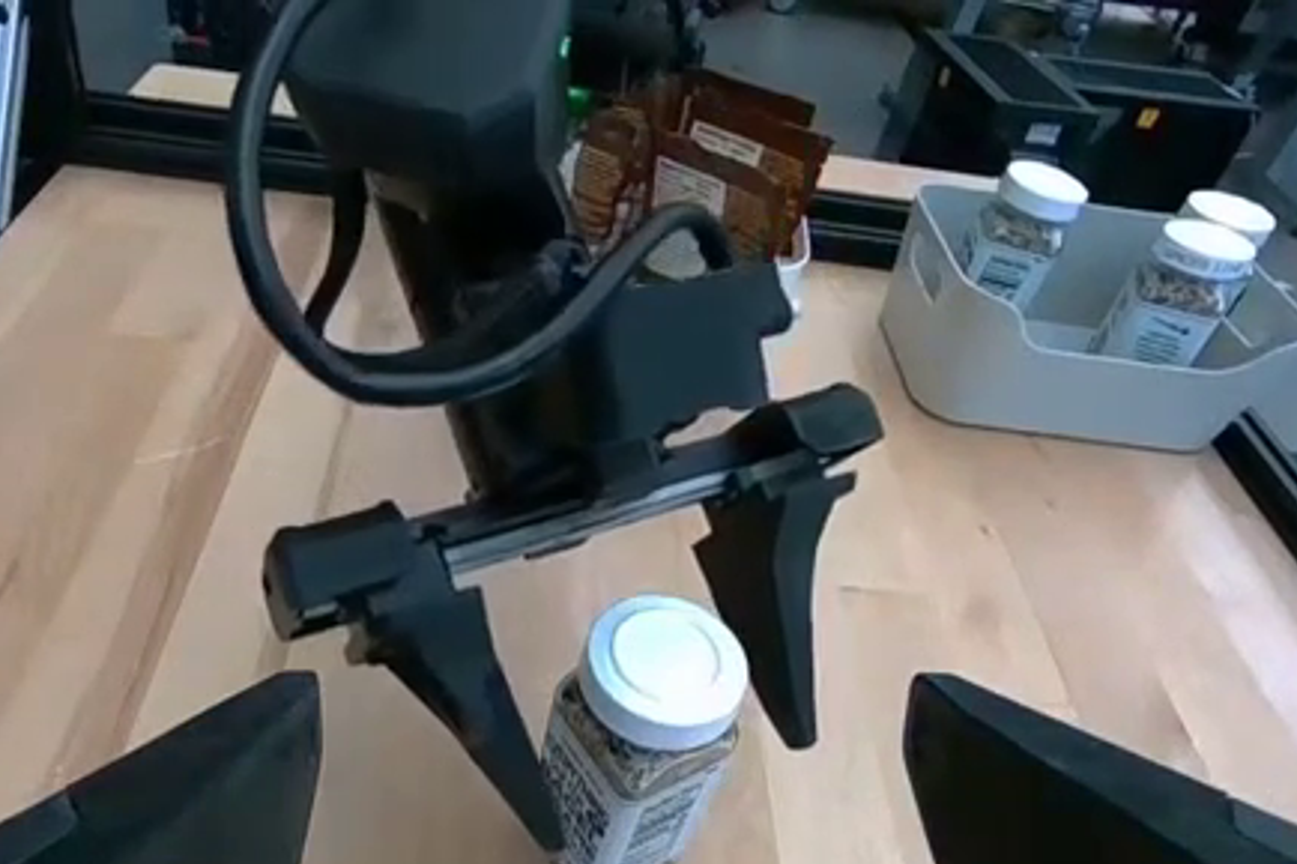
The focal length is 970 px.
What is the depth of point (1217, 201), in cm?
52.5
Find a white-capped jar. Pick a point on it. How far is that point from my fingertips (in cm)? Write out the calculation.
Where the fingertips would meet: pixel (612, 707), depth ≈ 10.9 cm
White-capped jar: pixel (1178, 297), depth ≈ 49.8 cm
Ahead = object depth − fingertip depth = 49.8 − 10.9 = 38.9 cm
Right of the fingertips ≈ 33.4 cm
Down from the fingertips ≈ -14.6 cm
Distance = √(ahead² + right² + down²) = √(38.9² + 33.4² + (-14.6)²) = 53.3 cm
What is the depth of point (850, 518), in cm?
47.3
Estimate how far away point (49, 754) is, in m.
0.34
